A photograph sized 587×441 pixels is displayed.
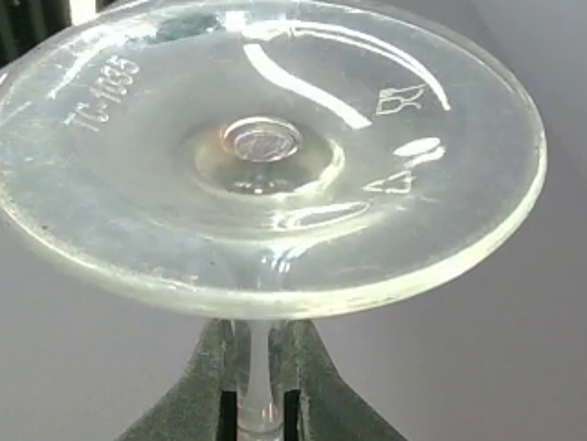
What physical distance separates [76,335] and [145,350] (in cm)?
7.2

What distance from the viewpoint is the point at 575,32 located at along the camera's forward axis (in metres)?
0.714

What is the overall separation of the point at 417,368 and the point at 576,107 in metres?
0.322

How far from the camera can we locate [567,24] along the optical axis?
0.717m

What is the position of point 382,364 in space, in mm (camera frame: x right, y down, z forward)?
(94, 153, 764)

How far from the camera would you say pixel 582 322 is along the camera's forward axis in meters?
0.808

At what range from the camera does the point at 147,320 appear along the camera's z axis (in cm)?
73.5

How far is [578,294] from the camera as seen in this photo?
0.811 meters

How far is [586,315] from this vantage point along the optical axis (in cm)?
81.0

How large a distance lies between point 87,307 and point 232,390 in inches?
25.99

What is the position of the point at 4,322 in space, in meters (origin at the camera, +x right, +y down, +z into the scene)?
(-0.293, 0.103, 0.714)

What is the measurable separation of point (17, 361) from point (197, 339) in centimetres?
18.2

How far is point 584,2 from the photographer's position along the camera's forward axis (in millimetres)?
685

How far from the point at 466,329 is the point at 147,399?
34.8cm

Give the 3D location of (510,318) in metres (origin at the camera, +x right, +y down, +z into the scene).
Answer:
(0.238, 0.108, 0.794)

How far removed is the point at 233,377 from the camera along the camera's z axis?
0.357ft

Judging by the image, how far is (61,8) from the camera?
302.3 cm
